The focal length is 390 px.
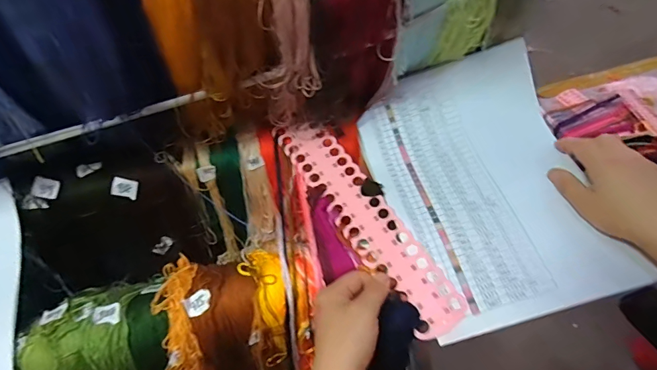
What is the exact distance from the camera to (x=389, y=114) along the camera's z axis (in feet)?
1.564

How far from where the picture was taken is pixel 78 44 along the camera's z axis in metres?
0.325

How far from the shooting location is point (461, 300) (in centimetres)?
36.8

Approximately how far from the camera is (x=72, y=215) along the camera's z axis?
0.454m

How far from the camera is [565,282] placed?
1.191ft

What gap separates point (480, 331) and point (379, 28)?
0.294 metres

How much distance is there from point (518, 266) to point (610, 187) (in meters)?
0.108

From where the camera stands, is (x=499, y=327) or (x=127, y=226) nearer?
(x=499, y=327)

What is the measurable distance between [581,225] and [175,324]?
1.336ft

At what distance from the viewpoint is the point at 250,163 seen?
477 millimetres

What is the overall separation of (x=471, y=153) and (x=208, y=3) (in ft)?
1.031

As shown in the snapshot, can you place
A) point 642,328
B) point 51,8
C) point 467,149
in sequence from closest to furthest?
point 51,8 → point 642,328 → point 467,149

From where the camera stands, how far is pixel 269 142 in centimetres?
47.3

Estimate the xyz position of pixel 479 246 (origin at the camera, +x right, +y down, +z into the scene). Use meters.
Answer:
(0.149, 0.060, 0.387)

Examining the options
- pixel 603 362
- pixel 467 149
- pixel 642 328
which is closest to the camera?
pixel 642 328

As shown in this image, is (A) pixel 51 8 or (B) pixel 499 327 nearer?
(A) pixel 51 8

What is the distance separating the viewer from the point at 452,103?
1.558 ft

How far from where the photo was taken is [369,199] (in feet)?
1.385

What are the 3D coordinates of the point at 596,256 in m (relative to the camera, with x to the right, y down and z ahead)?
(0.258, 0.069, 0.379)

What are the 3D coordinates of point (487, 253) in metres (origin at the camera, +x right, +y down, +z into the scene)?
(0.154, 0.066, 0.382)

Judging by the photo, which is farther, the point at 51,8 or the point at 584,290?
the point at 584,290

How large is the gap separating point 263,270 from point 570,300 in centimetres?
28.6

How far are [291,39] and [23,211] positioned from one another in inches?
13.73
